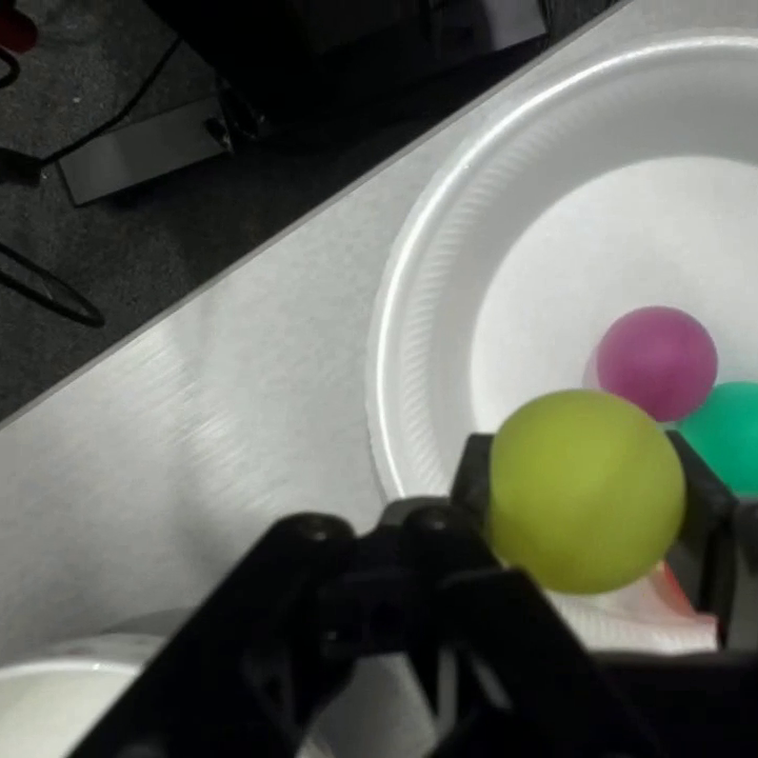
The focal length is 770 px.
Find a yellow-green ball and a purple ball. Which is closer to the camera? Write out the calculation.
Yellow-green ball: pixel (586, 489), depth ≈ 14.3 cm
Purple ball: pixel (658, 362), depth ≈ 24.9 cm
Comparison: 14.3 < 24.9
Closer: yellow-green ball
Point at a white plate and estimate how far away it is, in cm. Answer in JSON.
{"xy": [693, 222], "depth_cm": 27.6}
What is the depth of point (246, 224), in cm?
103.7
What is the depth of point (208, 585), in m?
0.30
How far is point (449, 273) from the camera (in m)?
0.27
